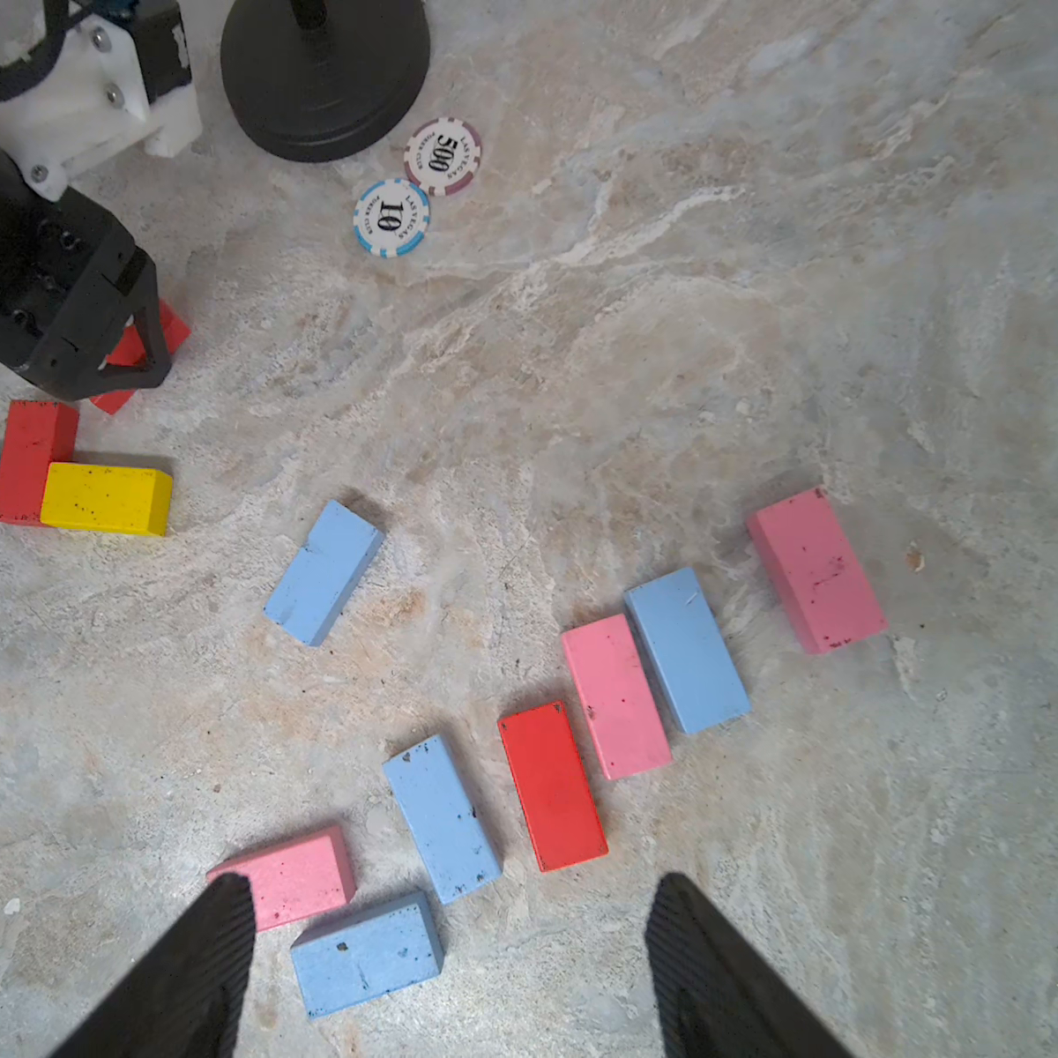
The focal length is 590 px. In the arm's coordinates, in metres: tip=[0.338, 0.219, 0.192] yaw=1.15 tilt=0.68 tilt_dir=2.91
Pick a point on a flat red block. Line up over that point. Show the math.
Flat red block: at (551, 786)
Where the gripper would land: (504, 764)
Offset right in the picture ≈ 0.019 m
Offset up in the picture ≈ -0.008 m
Picture right, in the arm's axes = (cos(yaw), sin(yaw)) = (cos(1.15), sin(1.15)) = (0.408, 0.913)
Picture up, in the arm's axes = (-sin(yaw), cos(yaw)) = (-0.913, 0.408)
Move = offset right · picture right + offset up · picture up = 0.019 · (0.408, 0.913) + (-0.008) · (-0.913, 0.408) = (0.015, 0.014) m
Target = tip + move = (0.338, 0.219) + (0.015, 0.014) = (0.353, 0.233) m
Distance to move = √(0.015² + 0.014²) = 0.021 m
Lined up before the move (within 0.02 m)? 0.021 ≥ 0.02, so no
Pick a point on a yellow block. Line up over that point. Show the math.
Yellow block: at (105, 499)
Where the gripper would land: (504, 764)
Offset right in the picture ≈ -0.198 m
Offset up in the picture ≈ 0.114 m
Picture right, in the arm's axes = (cos(yaw), sin(yaw)) = (cos(1.15), sin(1.15)) = (0.408, 0.913)
Picture up, in the arm's axes = (-sin(yaw), cos(yaw)) = (-0.913, 0.408)
Move = offset right · picture right + offset up · picture up = -0.198 · (0.408, 0.913) + 0.114 · (-0.913, 0.408) = (-0.185, -0.134) m
Target = tip + move = (0.338, 0.219) + (-0.185, -0.134) = (0.153, 0.085) m
Distance to move = √((-0.185)² + (-0.134)²) = 0.228 m
Lined up before the move (within 0.02 m)? 0.228 ≥ 0.02, so no
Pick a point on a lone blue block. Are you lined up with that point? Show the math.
Lone blue block: at (324, 573)
Where the gripper would land: (504, 764)
Offset right in the picture ≈ -0.083 m
Offset up in the picture ≈ 0.078 m
Picture right, in the arm's axes = (cos(yaw), sin(yaw)) = (cos(1.15), sin(1.15)) = (0.408, 0.913)
Picture up, in the arm's axes = (-sin(yaw), cos(yaw)) = (-0.913, 0.408)
Move = offset right · picture right + offset up · picture up = -0.083 · (0.408, 0.913) + 0.078 · (-0.913, 0.408) = (-0.105, -0.044) m
Target = tip + move = (0.338, 0.219) + (-0.105, -0.044) = (0.233, 0.175) m
Distance to move = √((-0.105)² + (-0.044)²) = 0.114 m
Lined up (within 0.02 m)? 0.114 ≥ 0.02, so no
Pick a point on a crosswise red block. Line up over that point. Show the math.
Crosswise red block: at (31, 459)
Where the gripper would land: (504, 764)
Offset right in the picture ≈ -0.243 m
Offset up in the picture ≈ 0.136 m
Picture right, in the arm's axes = (cos(yaw), sin(yaw)) = (cos(1.15), sin(1.15)) = (0.408, 0.913)
Picture up, in the arm's axes = (-sin(yaw), cos(yaw)) = (-0.913, 0.408)
Move = offset right · picture right + offset up · picture up = -0.243 · (0.408, 0.913) + 0.136 · (-0.913, 0.408) = (-0.223, -0.166) m
Target = tip + move = (0.338, 0.219) + (-0.223, -0.166) = (0.115, 0.053) m
Distance to move = √((-0.223)² + (-0.166)²) = 0.278 m
Lined up before the move (within 0.02 m)? 0.278 ≥ 0.02, so no
